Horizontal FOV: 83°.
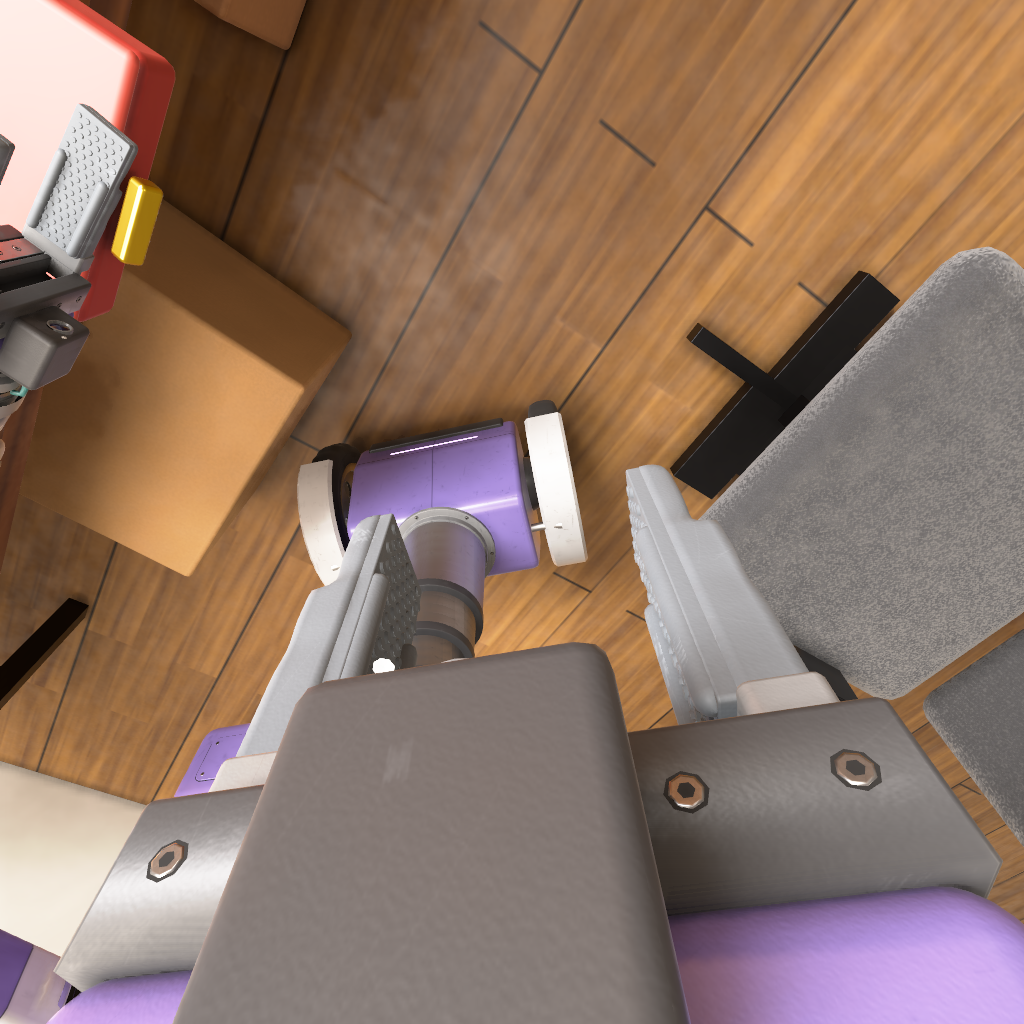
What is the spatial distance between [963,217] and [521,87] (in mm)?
905

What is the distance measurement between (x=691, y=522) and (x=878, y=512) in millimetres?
868

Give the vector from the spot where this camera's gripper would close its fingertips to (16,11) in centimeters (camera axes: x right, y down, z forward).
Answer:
(-29.6, -30.4, 18.6)

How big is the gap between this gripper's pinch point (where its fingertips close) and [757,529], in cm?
78.0

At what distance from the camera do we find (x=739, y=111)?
41.55 inches

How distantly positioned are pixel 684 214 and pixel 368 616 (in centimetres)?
124.8

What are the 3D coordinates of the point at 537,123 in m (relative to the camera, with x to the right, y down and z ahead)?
(0.047, -0.714, 1.062)

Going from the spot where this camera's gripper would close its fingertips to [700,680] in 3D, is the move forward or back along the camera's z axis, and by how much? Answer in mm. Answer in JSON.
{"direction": "back", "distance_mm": 70}

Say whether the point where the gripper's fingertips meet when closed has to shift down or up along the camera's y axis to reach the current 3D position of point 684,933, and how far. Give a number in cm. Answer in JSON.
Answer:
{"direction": "down", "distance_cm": 3.2}

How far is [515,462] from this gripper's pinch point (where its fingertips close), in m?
0.956

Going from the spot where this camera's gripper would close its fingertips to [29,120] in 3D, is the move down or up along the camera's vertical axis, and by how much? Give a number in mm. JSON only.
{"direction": "up", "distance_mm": 258}

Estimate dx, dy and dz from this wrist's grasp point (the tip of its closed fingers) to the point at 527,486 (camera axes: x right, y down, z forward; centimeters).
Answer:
(3.1, -5.9, 104.5)

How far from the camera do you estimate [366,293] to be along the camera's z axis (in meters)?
1.215

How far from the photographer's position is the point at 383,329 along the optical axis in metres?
1.254

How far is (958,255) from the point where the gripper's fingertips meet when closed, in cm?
83.9

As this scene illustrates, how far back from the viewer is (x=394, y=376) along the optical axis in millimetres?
1308

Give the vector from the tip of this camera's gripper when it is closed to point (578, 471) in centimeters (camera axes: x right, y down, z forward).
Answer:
(16.4, -10.7, 128.0)

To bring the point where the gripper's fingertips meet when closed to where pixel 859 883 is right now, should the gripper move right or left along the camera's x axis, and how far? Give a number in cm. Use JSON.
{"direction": "right", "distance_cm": 3.0}

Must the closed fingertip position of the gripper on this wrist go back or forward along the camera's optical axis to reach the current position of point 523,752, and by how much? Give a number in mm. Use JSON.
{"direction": "back", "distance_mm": 112}

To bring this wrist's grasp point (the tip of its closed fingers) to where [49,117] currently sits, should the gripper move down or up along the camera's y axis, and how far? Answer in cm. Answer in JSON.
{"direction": "up", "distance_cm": 26.0}
